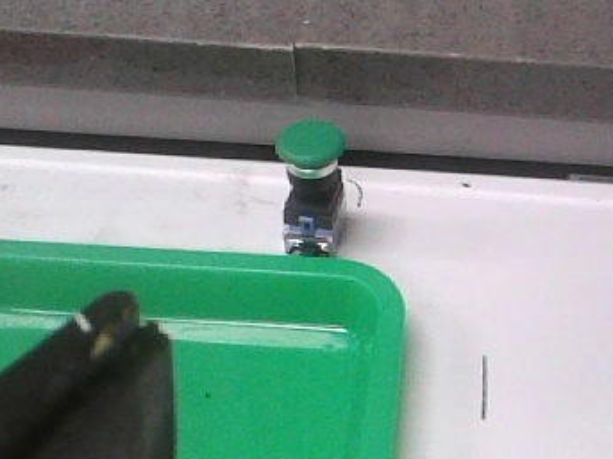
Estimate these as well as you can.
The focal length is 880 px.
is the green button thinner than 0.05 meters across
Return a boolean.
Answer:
True
